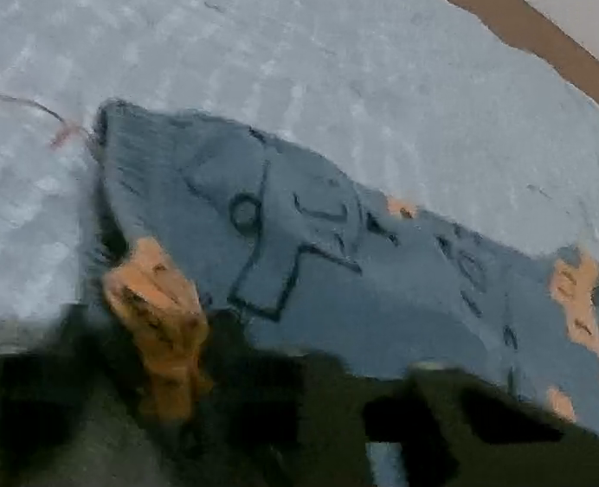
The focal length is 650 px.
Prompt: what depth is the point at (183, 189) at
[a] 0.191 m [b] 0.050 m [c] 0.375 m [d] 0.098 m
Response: a

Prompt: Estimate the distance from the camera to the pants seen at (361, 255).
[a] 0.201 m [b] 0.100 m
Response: a

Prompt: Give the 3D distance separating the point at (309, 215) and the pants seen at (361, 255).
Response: 0.021 m

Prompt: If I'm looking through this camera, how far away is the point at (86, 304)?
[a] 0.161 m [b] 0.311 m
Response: a

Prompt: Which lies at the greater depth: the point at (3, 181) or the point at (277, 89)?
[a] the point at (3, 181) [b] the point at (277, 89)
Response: b

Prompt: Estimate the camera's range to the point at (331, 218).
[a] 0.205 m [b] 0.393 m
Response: a

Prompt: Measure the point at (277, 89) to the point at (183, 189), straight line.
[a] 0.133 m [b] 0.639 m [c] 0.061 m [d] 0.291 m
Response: a

